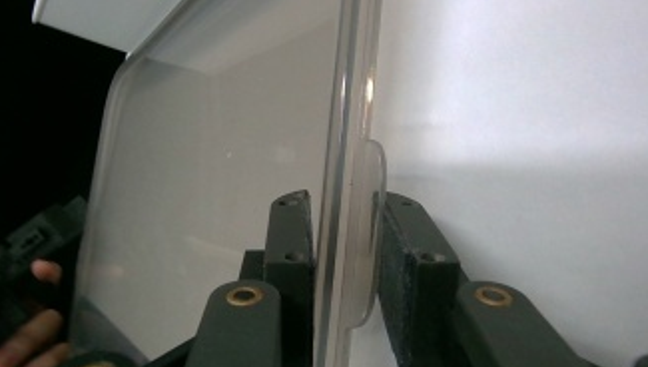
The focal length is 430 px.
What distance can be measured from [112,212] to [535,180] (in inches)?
12.02

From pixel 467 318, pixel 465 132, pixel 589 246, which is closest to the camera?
pixel 467 318

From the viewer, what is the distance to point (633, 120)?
8.8 cm

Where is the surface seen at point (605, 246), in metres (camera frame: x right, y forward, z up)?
(0.056, 0.088, -0.013)

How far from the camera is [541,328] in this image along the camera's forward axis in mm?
63

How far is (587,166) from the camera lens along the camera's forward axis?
0.093 meters

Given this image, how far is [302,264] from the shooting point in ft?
0.250

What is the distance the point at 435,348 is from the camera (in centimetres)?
7.7

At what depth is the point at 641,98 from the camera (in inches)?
3.46

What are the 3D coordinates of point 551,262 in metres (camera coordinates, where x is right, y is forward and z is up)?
(0.049, 0.095, -0.017)

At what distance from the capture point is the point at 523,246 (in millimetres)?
101

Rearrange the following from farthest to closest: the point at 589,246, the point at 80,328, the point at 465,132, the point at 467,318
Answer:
1. the point at 80,328
2. the point at 465,132
3. the point at 589,246
4. the point at 467,318

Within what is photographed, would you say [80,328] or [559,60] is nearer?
[559,60]

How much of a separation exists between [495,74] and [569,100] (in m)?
0.021

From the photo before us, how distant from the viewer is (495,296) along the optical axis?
0.071 metres

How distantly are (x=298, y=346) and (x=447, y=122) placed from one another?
0.075 metres

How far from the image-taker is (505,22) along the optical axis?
114mm

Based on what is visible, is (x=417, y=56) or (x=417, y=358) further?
(x=417, y=56)

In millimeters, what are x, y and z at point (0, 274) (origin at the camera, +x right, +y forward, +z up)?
(-237, 302, -66)

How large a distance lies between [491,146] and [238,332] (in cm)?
8.0

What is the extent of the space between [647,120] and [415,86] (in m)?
0.059

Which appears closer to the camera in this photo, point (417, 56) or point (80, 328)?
point (417, 56)

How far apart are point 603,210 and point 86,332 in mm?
345
